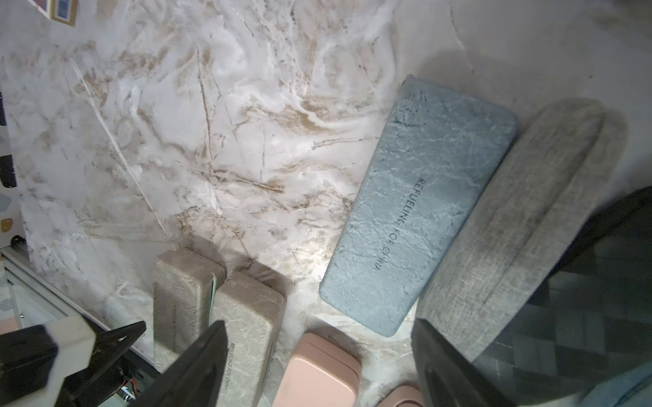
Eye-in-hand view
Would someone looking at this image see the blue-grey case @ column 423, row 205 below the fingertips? no
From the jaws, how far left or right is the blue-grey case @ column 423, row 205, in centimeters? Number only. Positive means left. -6.2
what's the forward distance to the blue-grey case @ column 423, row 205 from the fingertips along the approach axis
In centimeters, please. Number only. 6.3
